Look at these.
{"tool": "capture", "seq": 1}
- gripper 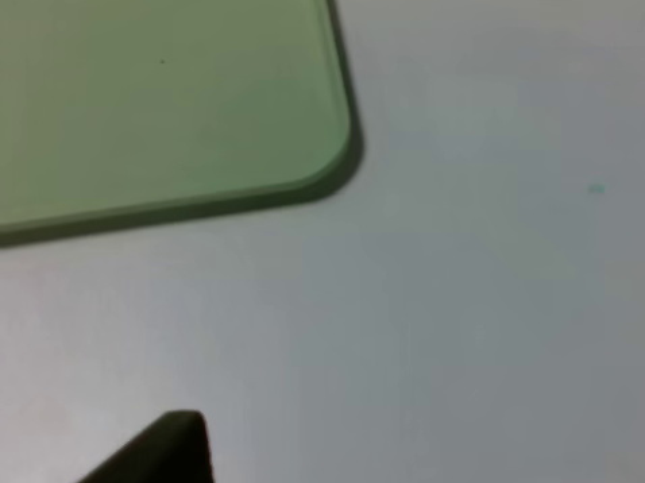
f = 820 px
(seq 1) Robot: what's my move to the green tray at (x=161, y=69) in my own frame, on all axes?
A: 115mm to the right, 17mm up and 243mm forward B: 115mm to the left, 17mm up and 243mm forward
B
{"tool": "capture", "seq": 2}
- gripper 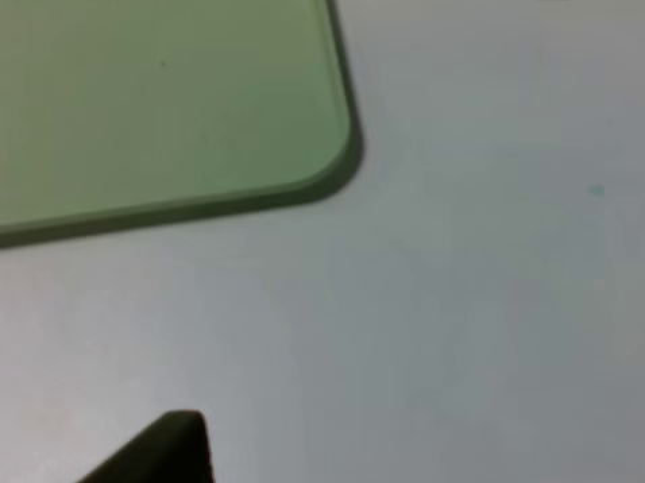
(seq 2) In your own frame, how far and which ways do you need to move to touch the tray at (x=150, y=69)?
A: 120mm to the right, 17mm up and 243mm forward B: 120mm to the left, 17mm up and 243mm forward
B
